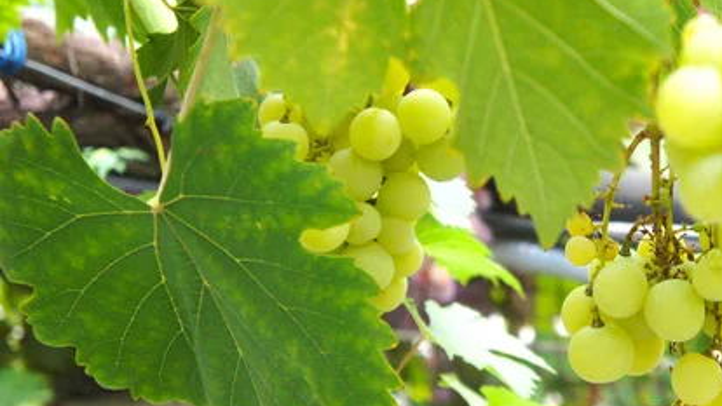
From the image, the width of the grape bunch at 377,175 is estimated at 0.080 m.
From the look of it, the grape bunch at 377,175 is 0.485 m from the camera.
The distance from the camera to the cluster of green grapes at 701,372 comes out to 0.441 m.
